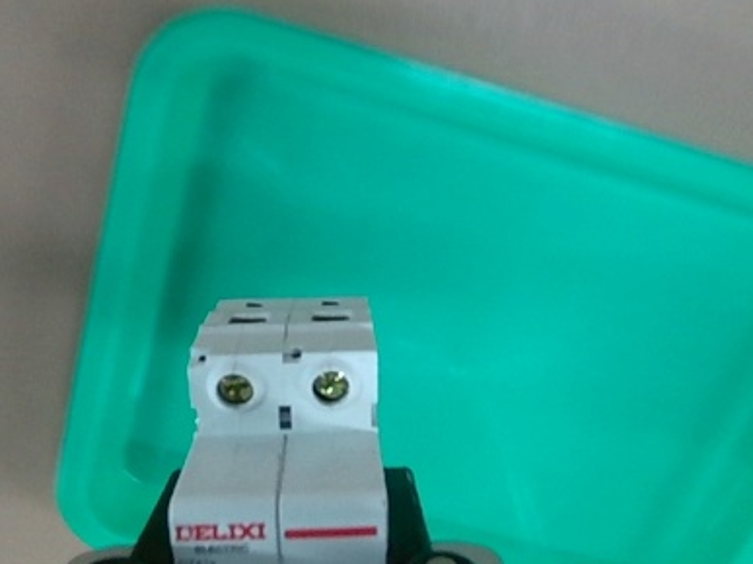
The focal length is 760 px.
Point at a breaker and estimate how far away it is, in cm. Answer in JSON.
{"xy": [279, 512], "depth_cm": 12.5}
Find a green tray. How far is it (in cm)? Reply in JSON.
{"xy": [641, 329], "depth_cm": 34.7}
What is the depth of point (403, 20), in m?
0.303
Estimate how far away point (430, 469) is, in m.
0.376
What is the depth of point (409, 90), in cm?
29.0
